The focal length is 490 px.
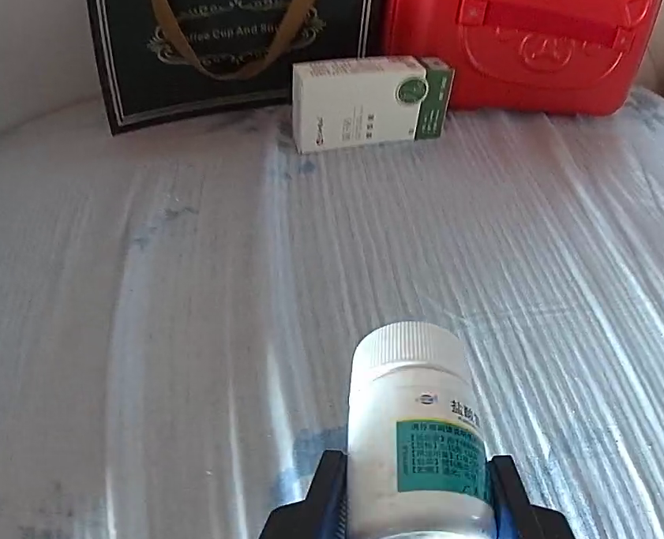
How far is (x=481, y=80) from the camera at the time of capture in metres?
0.453

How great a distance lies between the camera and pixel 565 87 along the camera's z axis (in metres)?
0.465

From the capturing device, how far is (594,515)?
0.209 m

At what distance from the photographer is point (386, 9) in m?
0.438

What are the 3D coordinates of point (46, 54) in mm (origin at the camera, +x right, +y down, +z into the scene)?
(-355, -272, 477)

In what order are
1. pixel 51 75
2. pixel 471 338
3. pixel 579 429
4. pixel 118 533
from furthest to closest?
1. pixel 51 75
2. pixel 471 338
3. pixel 579 429
4. pixel 118 533

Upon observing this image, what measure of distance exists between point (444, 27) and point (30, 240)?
16.05 inches

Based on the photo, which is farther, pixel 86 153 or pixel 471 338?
pixel 86 153

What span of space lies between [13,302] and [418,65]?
384mm

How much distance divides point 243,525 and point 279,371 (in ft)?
0.302

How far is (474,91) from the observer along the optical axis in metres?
0.462

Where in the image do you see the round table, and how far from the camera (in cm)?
(99, 323), 29.7 cm

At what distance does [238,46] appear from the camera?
42.9 cm

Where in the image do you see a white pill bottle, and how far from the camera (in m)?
(414, 442), 0.096 m

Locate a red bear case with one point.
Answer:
[525,8]

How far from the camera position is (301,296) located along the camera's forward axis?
31.4 centimetres

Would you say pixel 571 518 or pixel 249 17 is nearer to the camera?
pixel 571 518

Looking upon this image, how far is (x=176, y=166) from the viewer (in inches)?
16.46

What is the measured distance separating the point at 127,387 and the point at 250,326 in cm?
8.6

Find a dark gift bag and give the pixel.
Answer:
(233, 31)

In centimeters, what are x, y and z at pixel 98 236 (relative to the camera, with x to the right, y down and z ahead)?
(-18.8, -3.2, 35.7)
